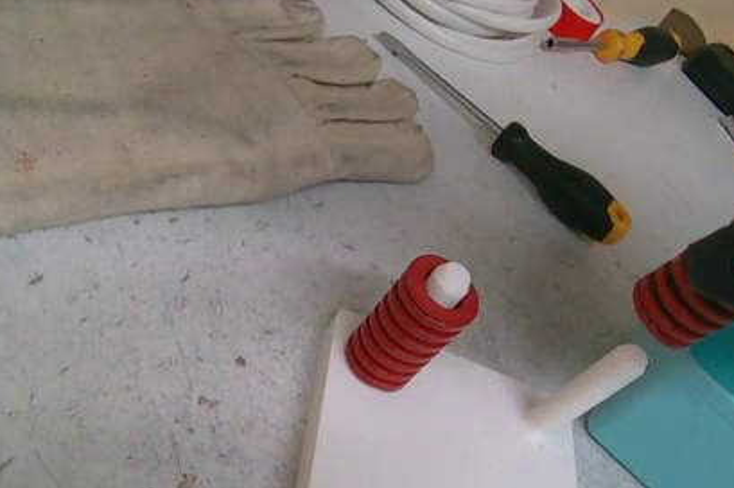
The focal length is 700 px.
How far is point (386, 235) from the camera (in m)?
0.351
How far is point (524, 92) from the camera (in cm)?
50.6
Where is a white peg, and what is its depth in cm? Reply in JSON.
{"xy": [623, 365], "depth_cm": 26.3}
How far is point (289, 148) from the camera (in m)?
0.312
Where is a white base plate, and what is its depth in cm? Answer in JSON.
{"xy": [428, 487], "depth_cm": 26.5}
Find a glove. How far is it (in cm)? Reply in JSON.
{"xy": [61, 106], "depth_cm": 27.3}
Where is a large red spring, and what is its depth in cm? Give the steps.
Location: (408, 329)
Endpoints: (382, 299), (438, 352)
Size in pixels = √((438 - 382)² + (352 - 299)²) = 77 px
Physical size ≈ 2.8 cm
Distance from the camera = focal length · physical size / size in pixels = 700 · 2.8 / 77 = 25.5 cm
